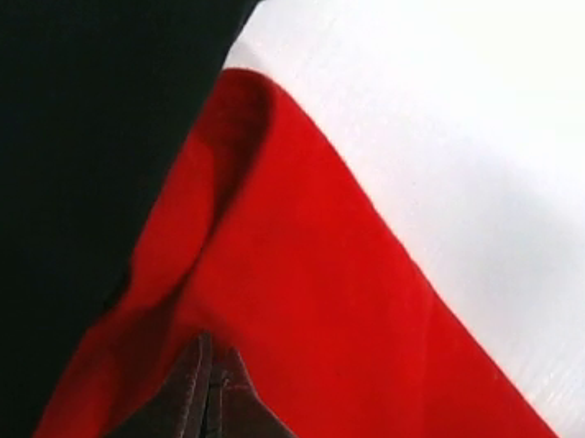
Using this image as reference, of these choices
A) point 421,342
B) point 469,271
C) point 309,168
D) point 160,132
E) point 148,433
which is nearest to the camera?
point 148,433

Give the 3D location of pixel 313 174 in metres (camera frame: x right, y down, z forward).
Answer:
(0.004, -0.010, 0.148)

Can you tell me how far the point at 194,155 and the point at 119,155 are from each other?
0.029 meters

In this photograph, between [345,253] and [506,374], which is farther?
[506,374]

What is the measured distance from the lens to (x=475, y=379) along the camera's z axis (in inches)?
7.68

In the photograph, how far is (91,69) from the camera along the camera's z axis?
102 mm

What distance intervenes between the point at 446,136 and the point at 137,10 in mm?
108

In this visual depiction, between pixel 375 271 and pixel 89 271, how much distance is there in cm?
7.6

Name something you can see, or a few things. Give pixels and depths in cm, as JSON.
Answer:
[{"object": "red t-shirt", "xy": [339, 307], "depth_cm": 15.6}]

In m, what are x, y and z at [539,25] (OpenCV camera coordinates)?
(0.070, -0.055, 0.195)

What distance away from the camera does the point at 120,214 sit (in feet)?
0.362

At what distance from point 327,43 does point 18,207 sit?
3.59 inches

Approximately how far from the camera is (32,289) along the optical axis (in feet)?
0.347

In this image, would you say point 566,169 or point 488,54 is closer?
point 488,54

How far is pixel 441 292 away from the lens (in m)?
0.198

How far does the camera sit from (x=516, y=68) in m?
0.194

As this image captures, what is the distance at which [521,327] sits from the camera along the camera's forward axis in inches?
8.61

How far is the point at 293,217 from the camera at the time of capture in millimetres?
146
